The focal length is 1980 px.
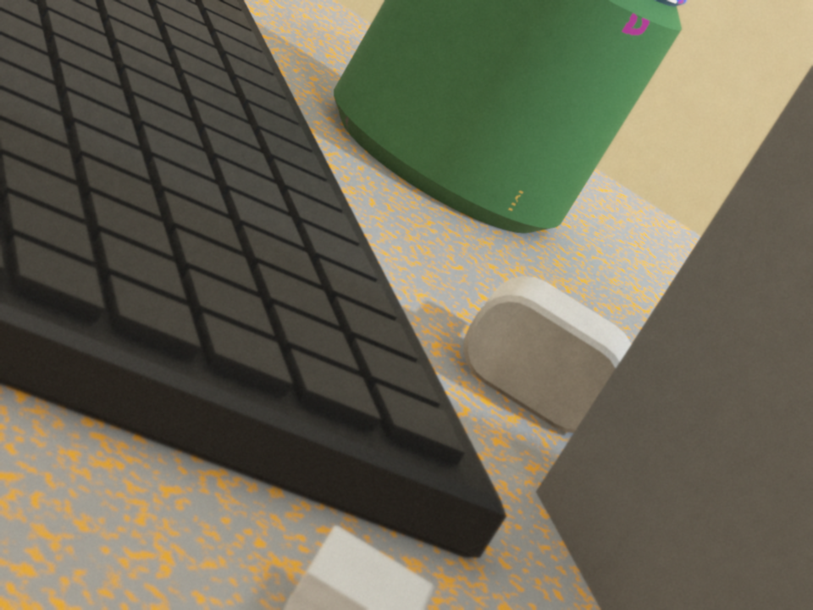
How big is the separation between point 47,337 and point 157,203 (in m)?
0.078

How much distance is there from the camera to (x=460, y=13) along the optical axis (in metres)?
0.582

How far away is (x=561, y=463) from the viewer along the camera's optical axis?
0.422 metres

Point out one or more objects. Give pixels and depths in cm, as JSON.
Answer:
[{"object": "charger", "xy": [543, 350], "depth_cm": 46.6}]

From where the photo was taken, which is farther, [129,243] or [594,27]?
[594,27]

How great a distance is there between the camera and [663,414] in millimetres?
395

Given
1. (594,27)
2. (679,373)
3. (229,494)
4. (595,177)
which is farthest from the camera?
(595,177)

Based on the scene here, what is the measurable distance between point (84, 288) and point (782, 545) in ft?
0.429

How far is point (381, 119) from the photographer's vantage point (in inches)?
23.44

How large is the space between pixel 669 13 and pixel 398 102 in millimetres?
86

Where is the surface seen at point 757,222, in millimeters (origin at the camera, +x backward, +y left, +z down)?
(-392, -70, -16)

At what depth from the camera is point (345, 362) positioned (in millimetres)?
383

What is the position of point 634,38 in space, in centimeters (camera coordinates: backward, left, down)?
(-58.5, -6.8, -7.9)

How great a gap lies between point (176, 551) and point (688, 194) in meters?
3.465

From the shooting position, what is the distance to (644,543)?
1.261 feet

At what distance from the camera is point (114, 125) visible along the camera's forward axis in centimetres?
43.7

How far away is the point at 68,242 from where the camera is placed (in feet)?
1.185

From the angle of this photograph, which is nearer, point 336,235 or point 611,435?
point 611,435
